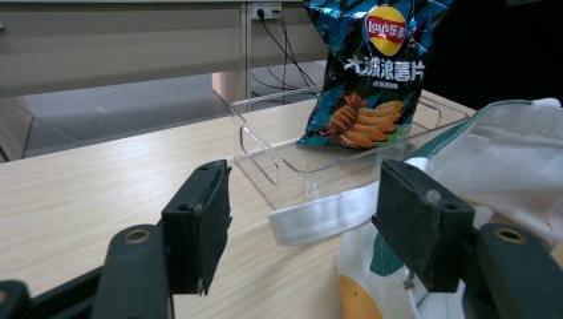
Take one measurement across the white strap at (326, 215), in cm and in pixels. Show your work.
Real size: about 2.4 cm
Endpoints: (322, 199), (333, 236)
Size in the image = sqrt((333 - 322)^2 + (236 - 199)^2) = 39 px
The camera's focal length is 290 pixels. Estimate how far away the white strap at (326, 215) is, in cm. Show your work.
Distance from the camera = focal length * real size / size in the image = 290 * 2.4 / 39 = 17.8 cm
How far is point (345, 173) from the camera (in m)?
0.278
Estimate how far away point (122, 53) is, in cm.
131.1
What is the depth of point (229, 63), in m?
1.601
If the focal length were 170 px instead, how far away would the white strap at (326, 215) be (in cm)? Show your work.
Distance from the camera = focal length * real size / size in the image = 170 * 2.4 / 39 = 10.5 cm
